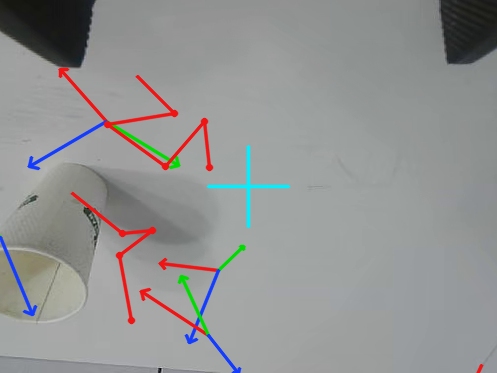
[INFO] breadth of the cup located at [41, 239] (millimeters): 78
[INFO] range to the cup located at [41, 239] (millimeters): 367
